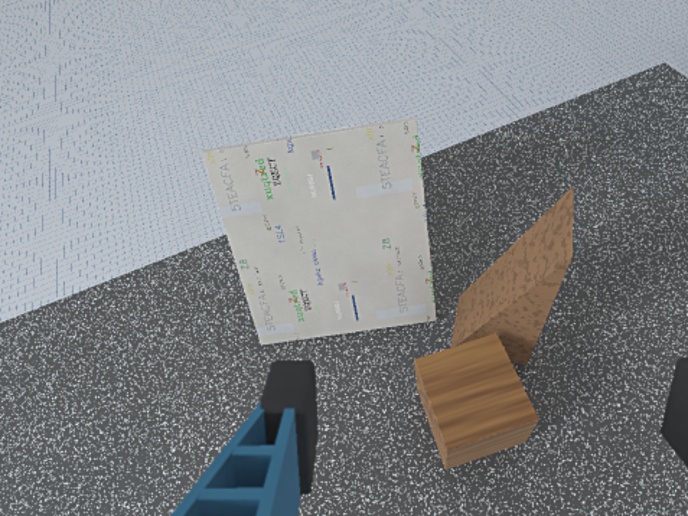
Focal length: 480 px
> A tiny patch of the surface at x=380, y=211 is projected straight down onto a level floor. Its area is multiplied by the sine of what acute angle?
26 degrees
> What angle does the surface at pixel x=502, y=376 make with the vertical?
90 degrees
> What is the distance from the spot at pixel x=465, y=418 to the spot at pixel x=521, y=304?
70 mm
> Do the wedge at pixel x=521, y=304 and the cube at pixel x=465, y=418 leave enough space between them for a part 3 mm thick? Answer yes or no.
yes
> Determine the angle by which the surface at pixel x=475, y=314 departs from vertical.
21 degrees
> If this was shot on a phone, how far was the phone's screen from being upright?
56 degrees
